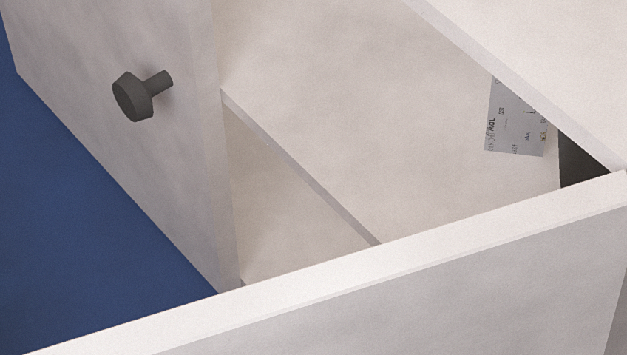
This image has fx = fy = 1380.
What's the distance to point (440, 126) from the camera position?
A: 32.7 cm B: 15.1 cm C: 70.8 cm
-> C: 70.8 cm
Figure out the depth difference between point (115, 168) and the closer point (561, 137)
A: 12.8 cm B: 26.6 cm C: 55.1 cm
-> B: 26.6 cm
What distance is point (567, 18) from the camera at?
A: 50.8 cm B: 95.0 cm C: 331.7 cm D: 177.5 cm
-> A: 50.8 cm
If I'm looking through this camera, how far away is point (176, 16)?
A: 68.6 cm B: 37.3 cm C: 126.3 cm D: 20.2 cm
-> A: 68.6 cm
